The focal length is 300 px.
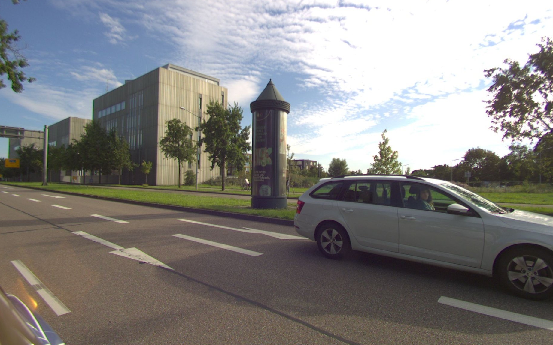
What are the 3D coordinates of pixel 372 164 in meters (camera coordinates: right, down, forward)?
(7.26, -0.62, 22.91)

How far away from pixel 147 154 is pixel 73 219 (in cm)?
5590

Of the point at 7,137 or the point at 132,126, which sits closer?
the point at 7,137

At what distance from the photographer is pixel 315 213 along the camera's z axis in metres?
5.46

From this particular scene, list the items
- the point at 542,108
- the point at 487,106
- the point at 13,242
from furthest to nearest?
the point at 487,106 → the point at 542,108 → the point at 13,242

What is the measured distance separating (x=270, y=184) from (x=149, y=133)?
57.1m

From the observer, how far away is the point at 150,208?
1383cm

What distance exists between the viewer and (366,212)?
487 cm

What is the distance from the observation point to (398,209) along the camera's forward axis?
4.59m

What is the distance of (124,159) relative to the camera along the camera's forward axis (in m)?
63.2

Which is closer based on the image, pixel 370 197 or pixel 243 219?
pixel 370 197

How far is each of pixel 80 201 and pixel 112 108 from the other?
68.1 metres

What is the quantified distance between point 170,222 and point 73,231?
2661 mm

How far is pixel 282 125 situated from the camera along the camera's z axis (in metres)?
12.3

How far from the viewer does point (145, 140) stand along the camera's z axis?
63181mm

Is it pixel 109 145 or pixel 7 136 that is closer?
pixel 7 136

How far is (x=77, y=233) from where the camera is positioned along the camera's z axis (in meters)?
7.60

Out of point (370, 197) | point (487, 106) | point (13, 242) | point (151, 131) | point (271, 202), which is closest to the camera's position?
point (370, 197)

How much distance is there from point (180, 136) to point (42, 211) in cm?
2786

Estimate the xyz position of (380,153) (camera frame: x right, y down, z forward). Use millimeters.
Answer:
(7591, -1396, 22105)

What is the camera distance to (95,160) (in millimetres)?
58440

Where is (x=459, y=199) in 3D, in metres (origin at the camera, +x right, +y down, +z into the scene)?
(2.56, 0.37, 4.24)

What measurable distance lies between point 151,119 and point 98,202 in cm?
4847
